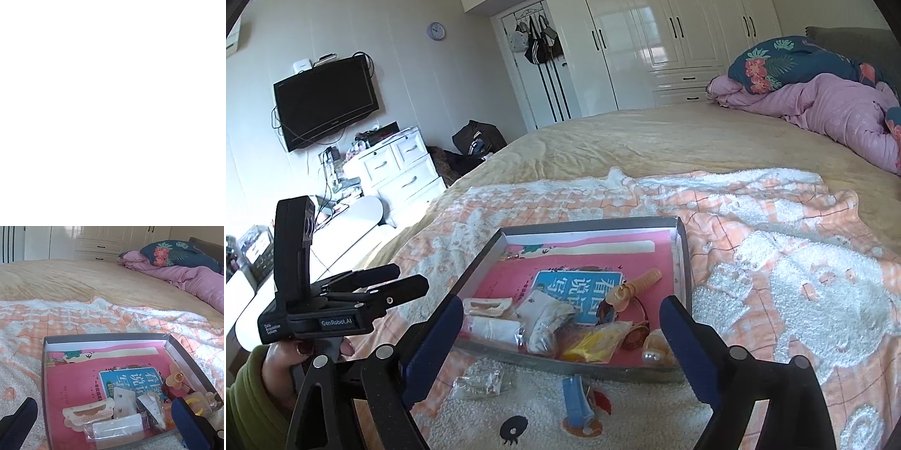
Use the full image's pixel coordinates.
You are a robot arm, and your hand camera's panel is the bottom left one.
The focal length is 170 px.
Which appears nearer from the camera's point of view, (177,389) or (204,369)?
(177,389)

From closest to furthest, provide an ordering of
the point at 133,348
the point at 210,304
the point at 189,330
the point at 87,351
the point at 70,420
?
the point at 70,420 → the point at 87,351 → the point at 133,348 → the point at 189,330 → the point at 210,304

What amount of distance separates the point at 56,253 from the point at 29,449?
2.644m

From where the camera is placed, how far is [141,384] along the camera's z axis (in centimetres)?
29.4

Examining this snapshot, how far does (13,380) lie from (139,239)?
9.441 ft

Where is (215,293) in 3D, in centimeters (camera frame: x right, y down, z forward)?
(71.4, -32.2, 94.6)

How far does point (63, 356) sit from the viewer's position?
1.059 feet

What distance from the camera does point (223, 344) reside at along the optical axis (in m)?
0.515

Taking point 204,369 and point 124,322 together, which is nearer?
point 204,369

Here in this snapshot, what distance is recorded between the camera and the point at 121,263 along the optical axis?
1.617 metres

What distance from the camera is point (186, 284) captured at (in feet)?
3.813

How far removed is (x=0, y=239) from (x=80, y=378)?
3376mm

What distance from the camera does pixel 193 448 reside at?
6.6 cm

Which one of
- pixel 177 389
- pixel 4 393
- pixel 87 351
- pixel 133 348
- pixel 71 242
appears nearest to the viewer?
pixel 4 393

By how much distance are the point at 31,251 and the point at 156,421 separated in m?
2.699

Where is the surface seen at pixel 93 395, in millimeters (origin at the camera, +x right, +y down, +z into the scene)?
(-30, 94, 258)

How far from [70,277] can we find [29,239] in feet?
6.145

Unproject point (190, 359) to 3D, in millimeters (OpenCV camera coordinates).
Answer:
(180, 46, 342)

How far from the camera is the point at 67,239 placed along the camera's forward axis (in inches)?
84.60

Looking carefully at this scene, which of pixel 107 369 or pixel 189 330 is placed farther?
pixel 189 330

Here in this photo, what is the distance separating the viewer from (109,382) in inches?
11.19

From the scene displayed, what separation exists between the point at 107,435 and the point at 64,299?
0.503m

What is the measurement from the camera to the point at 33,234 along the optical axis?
1917 millimetres
